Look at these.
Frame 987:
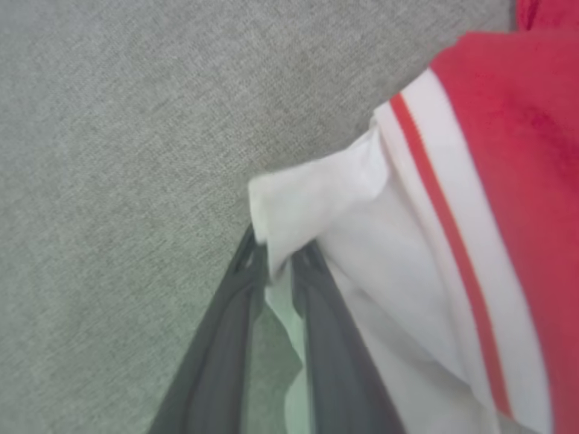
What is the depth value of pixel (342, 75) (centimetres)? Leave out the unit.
10.5

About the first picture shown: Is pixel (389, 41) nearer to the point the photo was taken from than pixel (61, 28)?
yes

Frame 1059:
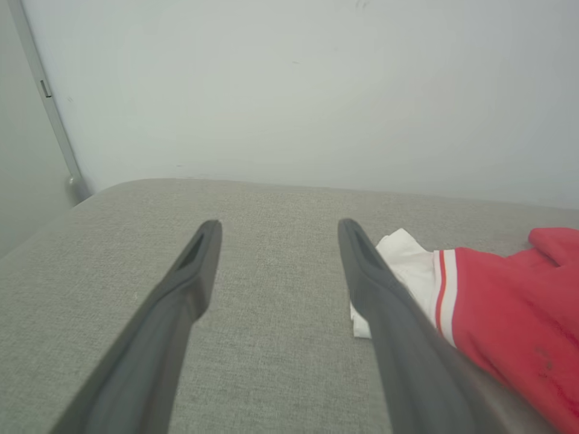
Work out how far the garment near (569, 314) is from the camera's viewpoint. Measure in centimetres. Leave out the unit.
19.1

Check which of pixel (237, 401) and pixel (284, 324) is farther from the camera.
pixel (284, 324)

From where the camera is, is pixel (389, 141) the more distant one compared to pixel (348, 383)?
yes

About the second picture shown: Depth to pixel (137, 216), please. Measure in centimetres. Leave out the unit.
37.9

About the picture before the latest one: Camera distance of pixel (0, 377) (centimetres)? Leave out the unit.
12.1

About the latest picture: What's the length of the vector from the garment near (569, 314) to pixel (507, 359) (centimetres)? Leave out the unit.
5.9

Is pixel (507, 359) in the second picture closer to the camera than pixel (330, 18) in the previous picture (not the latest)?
no

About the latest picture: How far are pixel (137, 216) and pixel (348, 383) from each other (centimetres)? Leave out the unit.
31.5

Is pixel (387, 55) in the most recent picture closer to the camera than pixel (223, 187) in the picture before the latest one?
no

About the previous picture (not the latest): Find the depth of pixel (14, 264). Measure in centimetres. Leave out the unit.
12.4

